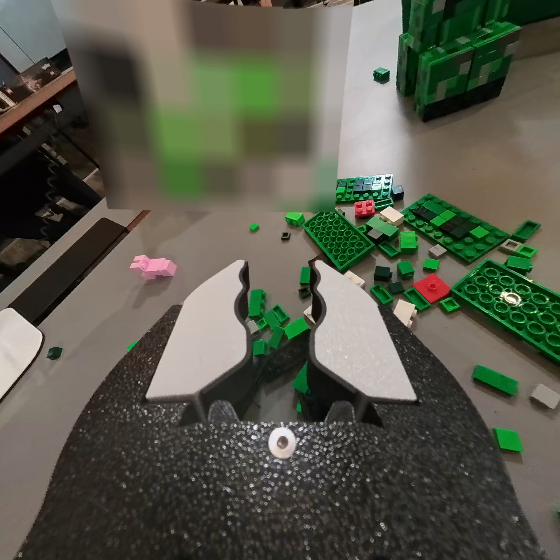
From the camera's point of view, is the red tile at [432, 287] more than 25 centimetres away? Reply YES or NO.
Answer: NO
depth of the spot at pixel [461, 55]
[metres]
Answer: It's roughly 0.201 metres from the lens.
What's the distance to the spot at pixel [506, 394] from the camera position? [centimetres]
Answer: About 11.7 centimetres.
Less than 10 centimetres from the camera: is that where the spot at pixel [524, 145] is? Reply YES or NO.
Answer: NO
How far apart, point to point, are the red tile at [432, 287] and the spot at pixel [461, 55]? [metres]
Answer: The distance is about 0.210 metres.
